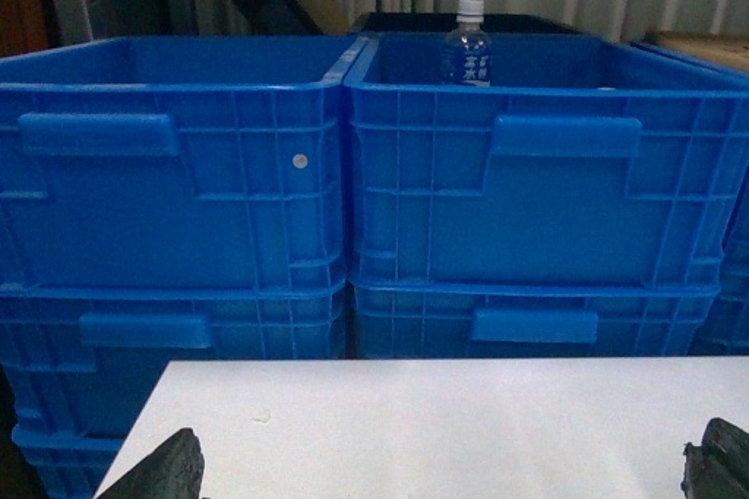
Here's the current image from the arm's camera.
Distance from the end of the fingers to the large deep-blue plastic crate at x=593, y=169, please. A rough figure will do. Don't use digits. forty centimetres
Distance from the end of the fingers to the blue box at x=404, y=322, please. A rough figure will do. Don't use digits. forty-two centimetres
